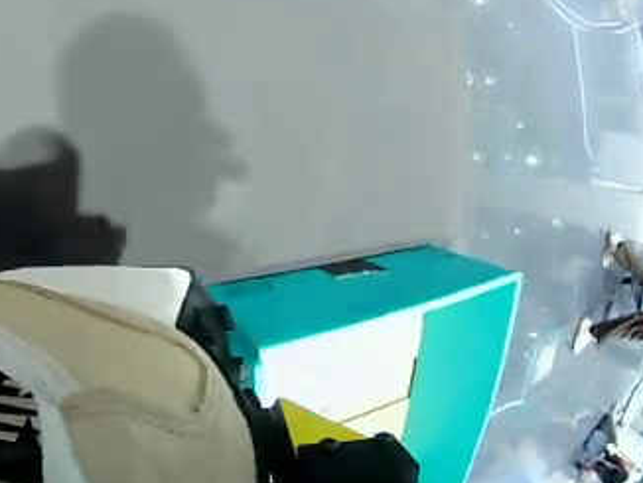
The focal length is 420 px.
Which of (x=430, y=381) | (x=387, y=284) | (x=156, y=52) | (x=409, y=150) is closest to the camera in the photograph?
(x=156, y=52)

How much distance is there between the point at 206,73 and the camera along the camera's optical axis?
33.9 cm

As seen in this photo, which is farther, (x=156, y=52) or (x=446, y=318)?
(x=446, y=318)

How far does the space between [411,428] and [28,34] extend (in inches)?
25.90

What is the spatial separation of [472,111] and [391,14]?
0.174 metres

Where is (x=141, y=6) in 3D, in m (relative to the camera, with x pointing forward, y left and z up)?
(0.295, 0.144, 0.205)

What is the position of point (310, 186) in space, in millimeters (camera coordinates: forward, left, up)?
(416, 10, 55)

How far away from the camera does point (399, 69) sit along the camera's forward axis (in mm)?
448

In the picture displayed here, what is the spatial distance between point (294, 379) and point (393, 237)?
197 millimetres

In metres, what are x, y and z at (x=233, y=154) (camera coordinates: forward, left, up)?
(0.368, 0.078, 0.079)

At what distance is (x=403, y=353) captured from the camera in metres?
0.532

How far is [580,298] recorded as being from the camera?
33.89 inches

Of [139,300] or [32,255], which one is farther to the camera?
[32,255]

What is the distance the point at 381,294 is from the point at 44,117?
31.8 cm

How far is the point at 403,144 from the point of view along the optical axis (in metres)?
0.469

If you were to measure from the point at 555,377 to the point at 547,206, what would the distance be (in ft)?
1.592

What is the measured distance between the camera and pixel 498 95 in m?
0.551

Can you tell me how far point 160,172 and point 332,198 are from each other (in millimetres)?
177

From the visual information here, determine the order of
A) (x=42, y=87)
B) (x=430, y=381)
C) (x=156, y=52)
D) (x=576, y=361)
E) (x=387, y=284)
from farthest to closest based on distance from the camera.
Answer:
1. (x=576, y=361)
2. (x=430, y=381)
3. (x=387, y=284)
4. (x=156, y=52)
5. (x=42, y=87)

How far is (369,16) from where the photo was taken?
415mm

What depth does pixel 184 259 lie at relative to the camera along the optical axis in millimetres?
363

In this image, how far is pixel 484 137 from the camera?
1.790 feet

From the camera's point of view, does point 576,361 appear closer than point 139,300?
No
